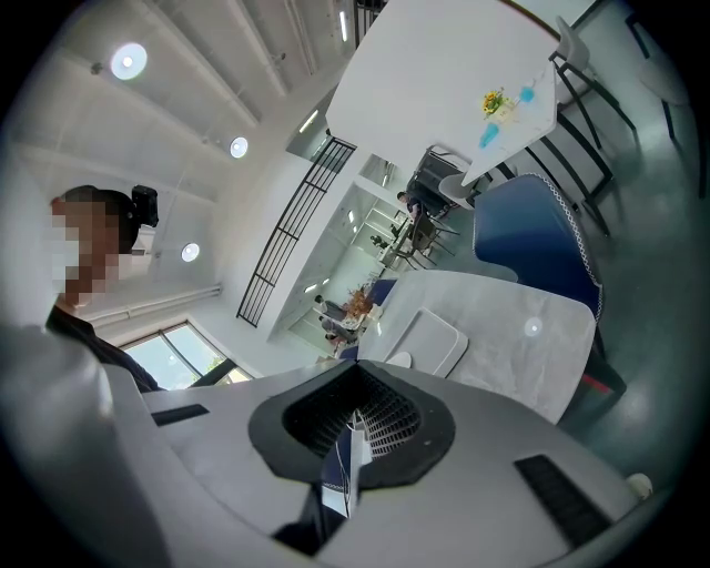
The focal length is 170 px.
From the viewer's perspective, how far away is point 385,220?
5.618 m

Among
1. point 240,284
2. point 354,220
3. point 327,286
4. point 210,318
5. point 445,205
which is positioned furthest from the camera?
point 327,286

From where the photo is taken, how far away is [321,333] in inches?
229.20

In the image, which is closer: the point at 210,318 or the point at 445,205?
the point at 445,205

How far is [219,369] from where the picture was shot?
284.3 cm

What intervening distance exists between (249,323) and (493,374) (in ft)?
18.267

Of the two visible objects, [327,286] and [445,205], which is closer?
[445,205]

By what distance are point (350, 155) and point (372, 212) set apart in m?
2.172

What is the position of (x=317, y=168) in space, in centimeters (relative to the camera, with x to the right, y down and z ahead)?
(-102.7, -293.1, 395.5)

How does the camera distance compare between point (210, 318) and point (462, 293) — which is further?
point (210, 318)

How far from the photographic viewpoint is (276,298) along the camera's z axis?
173.61 inches

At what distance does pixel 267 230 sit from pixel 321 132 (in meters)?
3.292

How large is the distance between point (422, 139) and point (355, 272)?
4.398 meters

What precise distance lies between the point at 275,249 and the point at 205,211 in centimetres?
230.7

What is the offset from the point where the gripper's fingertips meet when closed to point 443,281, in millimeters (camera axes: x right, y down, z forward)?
(318, -41, 456)

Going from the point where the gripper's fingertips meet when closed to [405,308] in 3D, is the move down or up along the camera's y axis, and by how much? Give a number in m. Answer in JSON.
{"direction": "down", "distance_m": 0.091}

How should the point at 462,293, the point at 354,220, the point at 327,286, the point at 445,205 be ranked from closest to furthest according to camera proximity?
the point at 462,293 < the point at 445,205 < the point at 354,220 < the point at 327,286

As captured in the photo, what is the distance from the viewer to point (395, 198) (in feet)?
12.310

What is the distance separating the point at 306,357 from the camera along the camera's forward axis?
4671mm

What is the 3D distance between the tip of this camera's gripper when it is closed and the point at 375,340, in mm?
855

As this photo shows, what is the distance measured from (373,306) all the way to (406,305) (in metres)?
0.329

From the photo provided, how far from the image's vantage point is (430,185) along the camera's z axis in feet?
8.921

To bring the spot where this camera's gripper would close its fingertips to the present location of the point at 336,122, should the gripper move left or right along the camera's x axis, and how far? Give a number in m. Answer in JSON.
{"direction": "left", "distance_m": 0.431}

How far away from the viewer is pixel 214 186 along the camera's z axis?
337.5 centimetres

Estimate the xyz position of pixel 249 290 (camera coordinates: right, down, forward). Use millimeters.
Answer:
(-3079, 353, 4332)

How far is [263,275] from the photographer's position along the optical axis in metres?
4.302

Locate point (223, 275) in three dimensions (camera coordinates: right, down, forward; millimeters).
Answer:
(-3937, -63, 4218)
